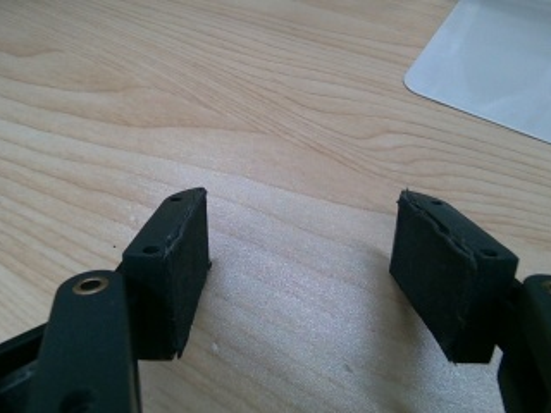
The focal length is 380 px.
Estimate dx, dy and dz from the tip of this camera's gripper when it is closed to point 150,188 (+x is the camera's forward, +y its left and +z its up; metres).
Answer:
(0.009, 0.048, 0.012)

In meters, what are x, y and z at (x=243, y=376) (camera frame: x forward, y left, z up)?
(0.089, 0.008, -0.040)

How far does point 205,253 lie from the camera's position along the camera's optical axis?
3.84 inches

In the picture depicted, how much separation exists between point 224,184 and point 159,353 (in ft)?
0.207

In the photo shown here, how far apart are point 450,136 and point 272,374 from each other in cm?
10.5

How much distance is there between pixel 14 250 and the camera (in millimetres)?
107

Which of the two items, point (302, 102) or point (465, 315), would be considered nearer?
point (465, 315)

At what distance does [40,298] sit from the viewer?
3.89 inches

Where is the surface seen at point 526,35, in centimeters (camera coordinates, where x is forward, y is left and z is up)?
(18.1, -12.1, 8.3)

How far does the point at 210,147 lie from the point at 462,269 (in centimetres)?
9.3

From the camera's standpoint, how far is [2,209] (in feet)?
0.379

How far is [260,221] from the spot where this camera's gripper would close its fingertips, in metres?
0.013

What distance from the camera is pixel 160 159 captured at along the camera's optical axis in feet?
0.424

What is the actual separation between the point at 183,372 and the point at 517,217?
10.9 centimetres

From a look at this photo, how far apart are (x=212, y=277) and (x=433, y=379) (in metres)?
0.061

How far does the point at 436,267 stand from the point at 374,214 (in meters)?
0.044

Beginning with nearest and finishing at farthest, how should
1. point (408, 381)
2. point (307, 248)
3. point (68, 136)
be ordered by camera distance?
point (408, 381), point (307, 248), point (68, 136)

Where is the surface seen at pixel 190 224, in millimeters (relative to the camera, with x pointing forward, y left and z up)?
(80, 18, -4)

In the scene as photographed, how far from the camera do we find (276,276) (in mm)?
104

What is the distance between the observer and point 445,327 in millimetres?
72

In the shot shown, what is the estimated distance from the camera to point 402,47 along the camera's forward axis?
17.4 cm

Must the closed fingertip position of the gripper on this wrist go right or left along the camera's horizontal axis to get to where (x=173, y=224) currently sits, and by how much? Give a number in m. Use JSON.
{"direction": "left", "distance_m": 0.028}

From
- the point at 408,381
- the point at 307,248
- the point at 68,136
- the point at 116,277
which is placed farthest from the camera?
the point at 68,136

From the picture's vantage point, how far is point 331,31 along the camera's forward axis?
18.1 centimetres

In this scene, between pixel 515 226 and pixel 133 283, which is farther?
pixel 515 226

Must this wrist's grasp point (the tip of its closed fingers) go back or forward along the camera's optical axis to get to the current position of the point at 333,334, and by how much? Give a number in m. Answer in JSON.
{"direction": "back", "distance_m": 0.017}

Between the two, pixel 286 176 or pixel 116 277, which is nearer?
pixel 116 277
